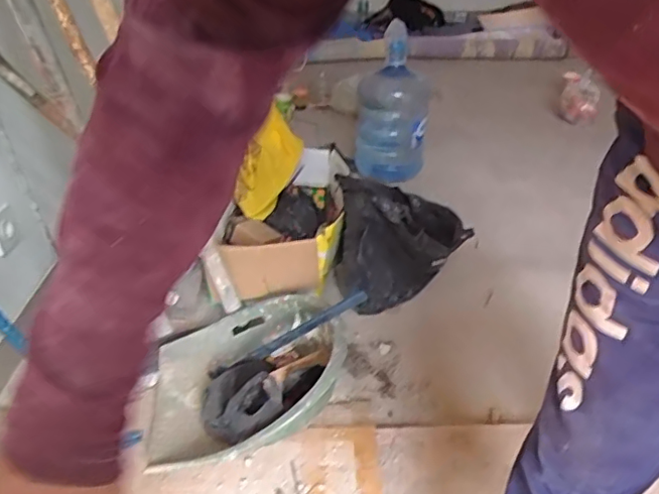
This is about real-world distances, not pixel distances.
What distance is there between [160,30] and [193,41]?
0.058 ft

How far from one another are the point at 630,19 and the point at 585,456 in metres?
0.458

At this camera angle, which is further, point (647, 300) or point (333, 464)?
point (333, 464)

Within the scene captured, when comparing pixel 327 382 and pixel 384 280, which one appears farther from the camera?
pixel 384 280

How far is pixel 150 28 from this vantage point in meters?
0.289

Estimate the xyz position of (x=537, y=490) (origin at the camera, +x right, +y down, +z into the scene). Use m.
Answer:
(0.219, 0.256, 0.591)

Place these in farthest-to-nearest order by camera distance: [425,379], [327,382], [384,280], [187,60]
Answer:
[384,280] > [425,379] > [327,382] > [187,60]

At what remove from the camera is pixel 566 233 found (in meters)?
2.414

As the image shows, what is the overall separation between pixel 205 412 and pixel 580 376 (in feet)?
2.338

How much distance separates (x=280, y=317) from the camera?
1.275 metres

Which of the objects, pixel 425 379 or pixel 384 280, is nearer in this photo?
pixel 425 379

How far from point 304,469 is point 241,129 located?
2.735 feet

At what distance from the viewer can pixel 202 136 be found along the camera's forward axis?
307 mm

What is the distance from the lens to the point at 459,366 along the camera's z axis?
4.248 feet

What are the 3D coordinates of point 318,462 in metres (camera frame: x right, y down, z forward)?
(-0.019, 0.391, 1.021)

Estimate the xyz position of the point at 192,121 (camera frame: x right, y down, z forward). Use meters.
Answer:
(-0.073, -0.067, 0.301)

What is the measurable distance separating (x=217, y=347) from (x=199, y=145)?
1001 millimetres

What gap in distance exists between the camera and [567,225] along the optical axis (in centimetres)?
245.9

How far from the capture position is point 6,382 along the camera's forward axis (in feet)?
3.643

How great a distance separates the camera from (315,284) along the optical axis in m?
1.411

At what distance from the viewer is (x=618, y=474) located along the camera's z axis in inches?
20.84

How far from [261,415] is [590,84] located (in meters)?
2.254

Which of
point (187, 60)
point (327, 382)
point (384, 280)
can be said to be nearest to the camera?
point (187, 60)
